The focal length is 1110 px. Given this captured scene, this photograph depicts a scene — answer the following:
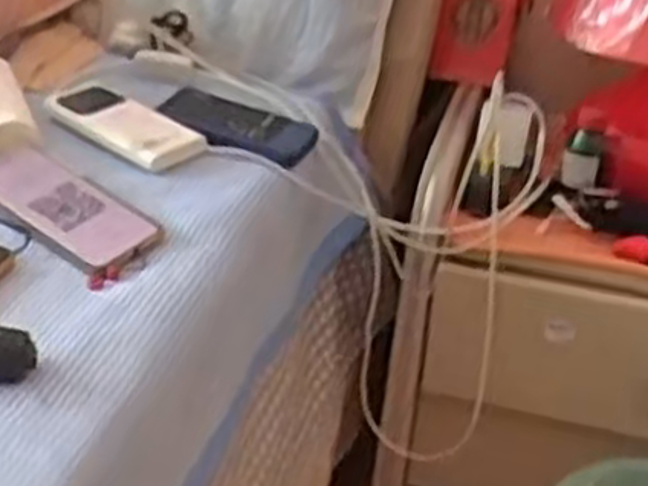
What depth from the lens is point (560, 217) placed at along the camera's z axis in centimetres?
109.1

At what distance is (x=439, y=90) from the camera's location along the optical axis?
1.32m

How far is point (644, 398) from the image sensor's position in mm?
1072

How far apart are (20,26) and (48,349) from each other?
0.51m

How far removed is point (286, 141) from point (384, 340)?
0.30 meters

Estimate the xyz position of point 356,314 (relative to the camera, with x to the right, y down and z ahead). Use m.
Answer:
(0.034, 0.075, 1.184)

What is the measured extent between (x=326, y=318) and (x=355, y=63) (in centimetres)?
25.9

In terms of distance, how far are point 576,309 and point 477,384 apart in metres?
0.13

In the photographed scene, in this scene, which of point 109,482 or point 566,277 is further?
point 566,277

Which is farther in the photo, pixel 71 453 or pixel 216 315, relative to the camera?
pixel 216 315

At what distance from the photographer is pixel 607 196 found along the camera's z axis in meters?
1.13

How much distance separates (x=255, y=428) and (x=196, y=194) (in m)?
0.20

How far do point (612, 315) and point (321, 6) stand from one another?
402mm

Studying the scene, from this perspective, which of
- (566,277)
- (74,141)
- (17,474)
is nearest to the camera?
(17,474)

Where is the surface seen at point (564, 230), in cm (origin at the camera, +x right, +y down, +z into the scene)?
(22.9, -1.3, 108.4)

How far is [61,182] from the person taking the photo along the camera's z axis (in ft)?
2.86

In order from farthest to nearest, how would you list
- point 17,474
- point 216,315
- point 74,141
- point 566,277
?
1. point 566,277
2. point 74,141
3. point 216,315
4. point 17,474

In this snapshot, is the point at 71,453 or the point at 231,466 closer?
the point at 71,453

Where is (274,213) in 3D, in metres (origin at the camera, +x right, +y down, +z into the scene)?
(-0.042, -0.025, 0.939)

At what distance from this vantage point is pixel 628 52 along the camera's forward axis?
1.08 m

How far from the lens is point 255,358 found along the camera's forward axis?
90.1 cm

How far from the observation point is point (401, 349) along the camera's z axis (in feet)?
3.70

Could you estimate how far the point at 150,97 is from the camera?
1.08m
